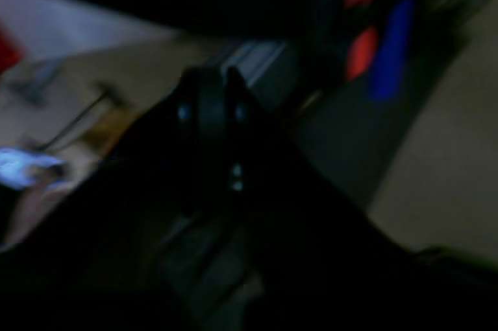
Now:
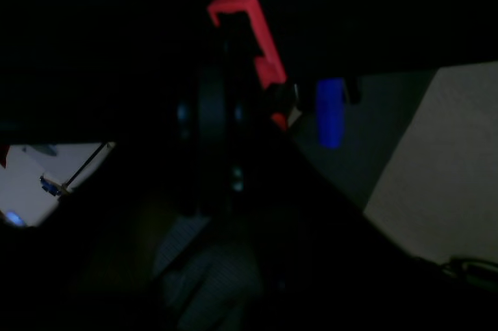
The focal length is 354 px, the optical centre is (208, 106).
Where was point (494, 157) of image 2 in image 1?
[486, 153]
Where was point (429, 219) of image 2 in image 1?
[411, 208]
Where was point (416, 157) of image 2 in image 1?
[408, 146]
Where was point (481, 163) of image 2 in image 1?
[472, 157]
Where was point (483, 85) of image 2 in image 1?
[489, 79]
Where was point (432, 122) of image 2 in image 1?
[430, 112]
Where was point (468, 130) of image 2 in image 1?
[465, 123]
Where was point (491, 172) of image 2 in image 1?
[480, 167]
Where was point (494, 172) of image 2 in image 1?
[483, 167]
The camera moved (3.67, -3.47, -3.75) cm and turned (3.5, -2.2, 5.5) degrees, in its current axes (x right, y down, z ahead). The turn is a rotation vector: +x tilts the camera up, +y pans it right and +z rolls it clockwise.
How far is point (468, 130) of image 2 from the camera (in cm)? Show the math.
Match in image 1: (465, 123)
Lens distortion: small
With the camera's turn undone = (465, 123) rotated by (-3.5, 2.2, -5.5) degrees = (489, 119)
Shift in x = 489 − 468 = 21 px
Pixels from centre = 489 − 208 = 281 px
Depth = (focal length × move right − pixels from centre × move ahead) ÷ shift = (354 × 3.67 − 281 × (-3.75)) ÷ 21 = (1299.18 − (-1053.75)) ÷ 21 = 2352.93 ÷ 21 = 112.0 cm
